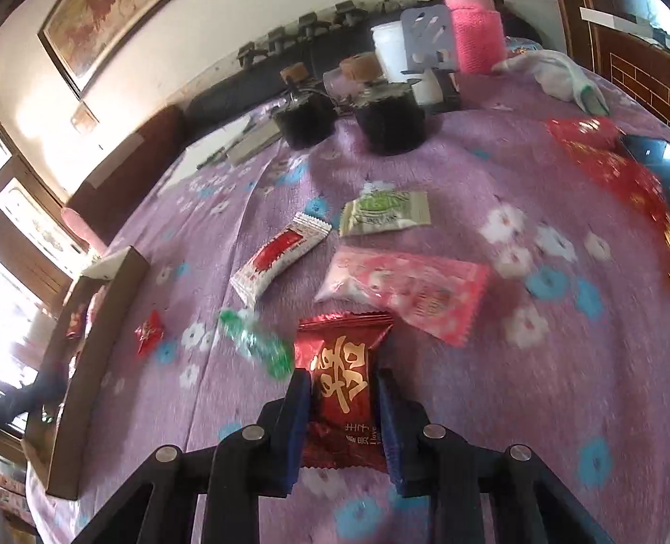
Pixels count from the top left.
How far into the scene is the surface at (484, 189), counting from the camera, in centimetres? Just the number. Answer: 16.1
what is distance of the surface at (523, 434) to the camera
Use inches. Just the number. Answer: 3.4
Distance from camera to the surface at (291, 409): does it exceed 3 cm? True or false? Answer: True
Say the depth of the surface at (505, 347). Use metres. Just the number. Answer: 0.111
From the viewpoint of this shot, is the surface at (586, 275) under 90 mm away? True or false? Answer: False
